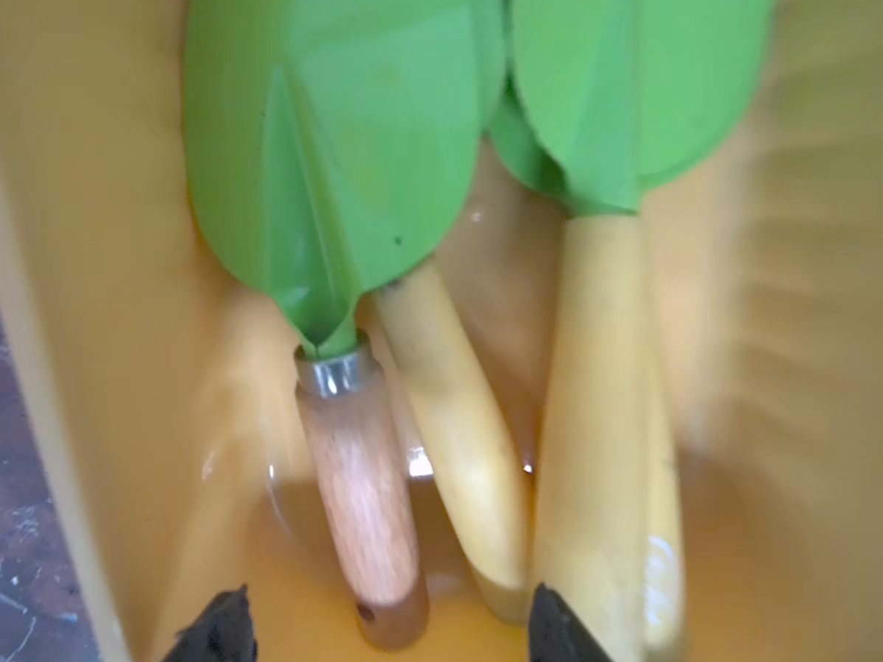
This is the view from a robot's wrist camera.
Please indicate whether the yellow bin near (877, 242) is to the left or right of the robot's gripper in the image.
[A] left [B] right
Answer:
B
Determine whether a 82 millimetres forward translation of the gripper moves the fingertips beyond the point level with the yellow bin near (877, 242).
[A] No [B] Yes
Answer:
B
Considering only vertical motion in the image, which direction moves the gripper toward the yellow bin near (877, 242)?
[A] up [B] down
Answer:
A
